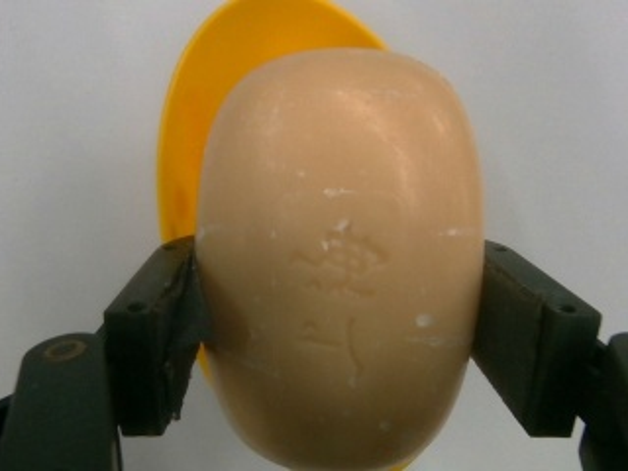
(1) I'd like the distance from the camera to the beige oval soap bar located at x=336, y=197. Tell me briefly.
Solution: Depth: 7.5 centimetres.
(2) closer one? the spot at x=538, y=108 / the spot at x=291, y=224
Tell me briefly.
Solution: The spot at x=291, y=224, I think.
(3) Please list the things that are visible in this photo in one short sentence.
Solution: The photo shows a beige rounded bar, a yellow object beneath it, dark gripper fingers and a pale surface.
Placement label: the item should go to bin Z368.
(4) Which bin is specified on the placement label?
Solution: Bin Z368.
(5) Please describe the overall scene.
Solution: A smooth, beige, rounded bar with faint engraved markings and small white flecks is positioned between two dark gripper fingers. A bright yellow object with a curved edge is partly hidden beneath it. The background is a plain, pale surface.
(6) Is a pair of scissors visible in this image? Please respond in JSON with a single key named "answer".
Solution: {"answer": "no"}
